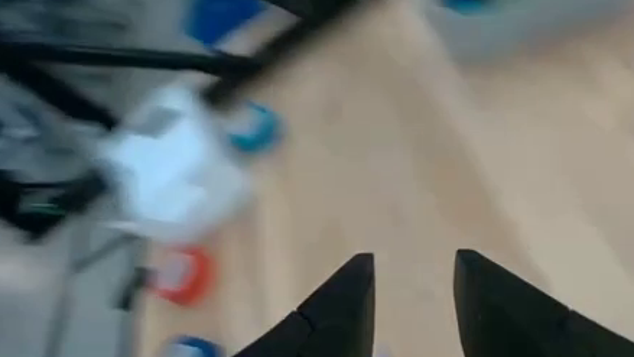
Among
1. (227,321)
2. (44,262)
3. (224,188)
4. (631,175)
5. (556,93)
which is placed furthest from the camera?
(44,262)

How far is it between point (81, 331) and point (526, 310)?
98.34 inches

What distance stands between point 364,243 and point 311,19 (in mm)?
369

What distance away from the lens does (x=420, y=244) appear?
14.95 inches

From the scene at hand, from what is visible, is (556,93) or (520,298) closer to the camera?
(520,298)

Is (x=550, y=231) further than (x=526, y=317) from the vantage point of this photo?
Yes

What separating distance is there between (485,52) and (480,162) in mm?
123

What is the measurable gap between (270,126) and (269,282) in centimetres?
20.7

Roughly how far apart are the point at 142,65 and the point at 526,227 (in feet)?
1.75

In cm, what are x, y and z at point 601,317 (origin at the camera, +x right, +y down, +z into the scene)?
(17.8, 8.7, 27.1)

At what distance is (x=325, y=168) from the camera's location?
0.50 m

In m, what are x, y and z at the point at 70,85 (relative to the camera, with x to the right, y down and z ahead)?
(-0.325, -0.122, 0.658)

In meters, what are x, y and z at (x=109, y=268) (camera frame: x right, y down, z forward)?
(-1.003, 0.437, 2.374)

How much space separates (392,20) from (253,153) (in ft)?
0.79

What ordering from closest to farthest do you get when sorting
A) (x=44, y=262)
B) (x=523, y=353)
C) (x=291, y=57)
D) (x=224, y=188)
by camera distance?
1. (x=523, y=353)
2. (x=224, y=188)
3. (x=291, y=57)
4. (x=44, y=262)

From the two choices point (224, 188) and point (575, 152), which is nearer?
point (575, 152)

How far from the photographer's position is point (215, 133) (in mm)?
603

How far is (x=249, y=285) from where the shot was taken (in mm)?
477

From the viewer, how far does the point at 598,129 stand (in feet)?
1.10

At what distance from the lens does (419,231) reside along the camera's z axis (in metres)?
0.39

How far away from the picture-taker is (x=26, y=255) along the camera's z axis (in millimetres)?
3066

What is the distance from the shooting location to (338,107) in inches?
21.54

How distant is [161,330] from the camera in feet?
1.72
